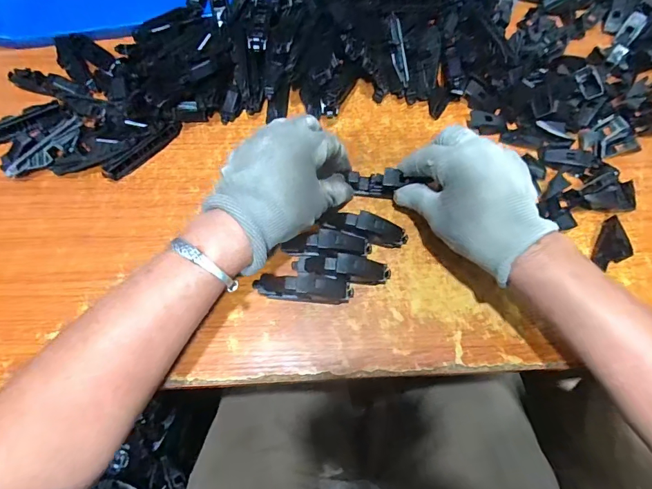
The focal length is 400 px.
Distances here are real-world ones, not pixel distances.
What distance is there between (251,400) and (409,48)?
1.310 ft

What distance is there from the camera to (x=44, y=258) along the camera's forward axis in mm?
349

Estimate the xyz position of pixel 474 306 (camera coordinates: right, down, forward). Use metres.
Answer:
(0.127, 0.053, 0.342)

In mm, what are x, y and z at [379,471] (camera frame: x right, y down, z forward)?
(54, 227, 402)

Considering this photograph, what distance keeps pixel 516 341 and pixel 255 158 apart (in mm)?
258

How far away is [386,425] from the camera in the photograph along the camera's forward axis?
0.425 meters

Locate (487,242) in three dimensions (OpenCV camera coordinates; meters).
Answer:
(0.116, -0.002, 0.287)

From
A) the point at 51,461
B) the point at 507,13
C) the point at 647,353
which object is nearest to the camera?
the point at 51,461

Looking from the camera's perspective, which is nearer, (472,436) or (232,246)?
(232,246)

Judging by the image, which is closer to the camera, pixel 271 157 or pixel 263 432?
pixel 271 157

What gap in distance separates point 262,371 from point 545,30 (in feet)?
1.511

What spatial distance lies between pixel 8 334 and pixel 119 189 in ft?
0.489

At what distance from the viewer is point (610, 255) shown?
1.160ft

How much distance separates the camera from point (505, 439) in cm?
41.4

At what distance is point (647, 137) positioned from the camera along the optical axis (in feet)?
1.341

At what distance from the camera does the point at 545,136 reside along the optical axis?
0.400m

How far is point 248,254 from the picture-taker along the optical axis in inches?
11.15

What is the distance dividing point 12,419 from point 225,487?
0.249 meters

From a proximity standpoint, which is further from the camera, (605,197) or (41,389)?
(605,197)

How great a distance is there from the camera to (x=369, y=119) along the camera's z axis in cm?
41.4

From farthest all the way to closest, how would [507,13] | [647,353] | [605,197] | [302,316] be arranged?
[507,13] → [605,197] → [302,316] → [647,353]

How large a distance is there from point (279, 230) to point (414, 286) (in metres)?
0.132

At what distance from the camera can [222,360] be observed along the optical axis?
32.1 centimetres
